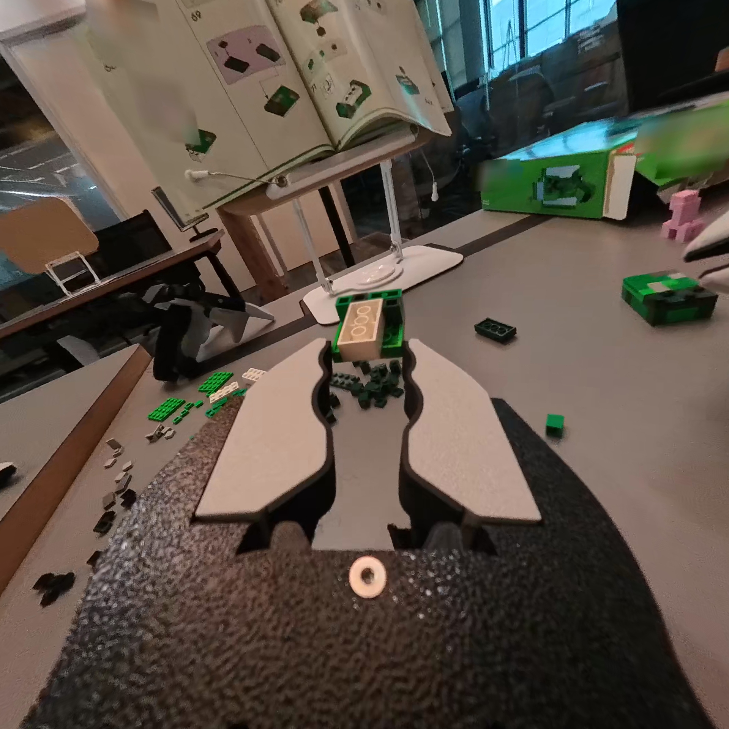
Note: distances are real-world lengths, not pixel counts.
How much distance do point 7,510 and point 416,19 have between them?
0.673 m

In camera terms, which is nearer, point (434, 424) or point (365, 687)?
point (365, 687)

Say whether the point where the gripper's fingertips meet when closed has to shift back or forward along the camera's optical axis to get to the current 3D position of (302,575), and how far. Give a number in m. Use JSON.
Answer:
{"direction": "back", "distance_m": 0.094}

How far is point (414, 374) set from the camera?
0.103 m

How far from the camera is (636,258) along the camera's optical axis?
29.2cm

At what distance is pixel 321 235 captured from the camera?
3.641 metres

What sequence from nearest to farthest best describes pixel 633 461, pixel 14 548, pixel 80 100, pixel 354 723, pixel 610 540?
pixel 354 723 < pixel 610 540 < pixel 633 461 < pixel 14 548 < pixel 80 100

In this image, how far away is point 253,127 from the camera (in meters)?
0.315

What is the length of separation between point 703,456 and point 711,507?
2.6 centimetres

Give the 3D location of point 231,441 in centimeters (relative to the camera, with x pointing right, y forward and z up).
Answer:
(-3.4, 7.8, -2.0)

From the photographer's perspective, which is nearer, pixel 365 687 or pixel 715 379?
pixel 365 687

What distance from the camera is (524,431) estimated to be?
8.2cm

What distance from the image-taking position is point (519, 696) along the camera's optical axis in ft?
0.127

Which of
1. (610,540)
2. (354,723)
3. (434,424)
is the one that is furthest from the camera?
(434,424)

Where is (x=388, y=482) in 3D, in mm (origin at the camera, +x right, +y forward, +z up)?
(15, 186, -72)

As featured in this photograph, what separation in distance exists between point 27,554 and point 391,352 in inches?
13.10

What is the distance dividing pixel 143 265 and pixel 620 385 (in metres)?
1.802

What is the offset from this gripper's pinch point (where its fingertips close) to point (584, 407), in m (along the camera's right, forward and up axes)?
(0.131, 0.039, -0.035)

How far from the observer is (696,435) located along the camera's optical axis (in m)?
0.151

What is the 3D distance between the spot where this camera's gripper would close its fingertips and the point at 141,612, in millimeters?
113

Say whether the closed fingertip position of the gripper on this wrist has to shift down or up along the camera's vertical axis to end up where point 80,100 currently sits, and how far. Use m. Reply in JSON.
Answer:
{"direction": "up", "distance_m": 2.245}

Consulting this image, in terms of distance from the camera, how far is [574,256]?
33.3cm

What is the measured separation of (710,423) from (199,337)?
1.620 ft

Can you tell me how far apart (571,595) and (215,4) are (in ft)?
1.584

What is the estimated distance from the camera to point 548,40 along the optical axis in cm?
389.3

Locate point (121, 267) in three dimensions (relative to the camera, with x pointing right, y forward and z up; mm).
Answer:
(-1772, 2232, 711)

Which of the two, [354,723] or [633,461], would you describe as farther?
[633,461]
